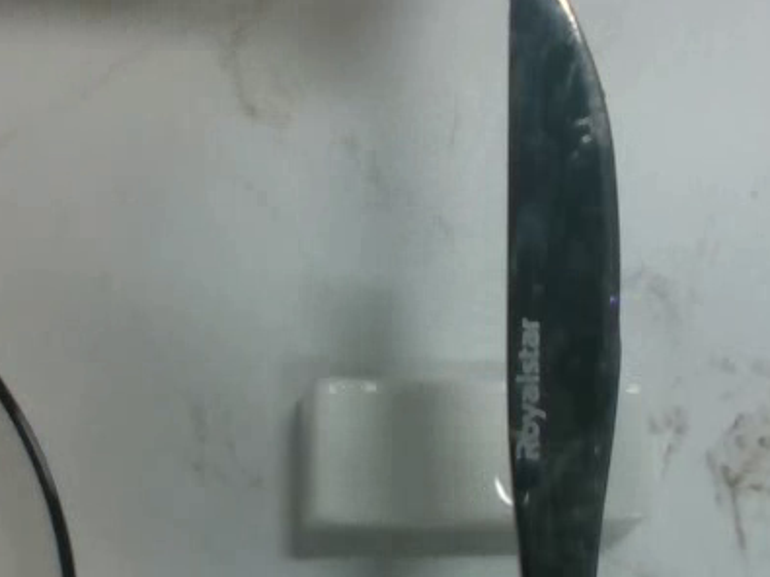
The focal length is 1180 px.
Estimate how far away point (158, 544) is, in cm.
24.9
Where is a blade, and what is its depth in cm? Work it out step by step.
Position in the image: (562, 172)
Endpoints: (509, 316), (616, 316)
Span in pixels = 616 - 509 = 107 px
Physical span: about 1.6 cm
Depth = focal length * physical span / span in pixels = 1180 * 1.6 / 107 = 17.6 cm
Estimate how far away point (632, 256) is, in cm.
26.3
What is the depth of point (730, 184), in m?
0.27
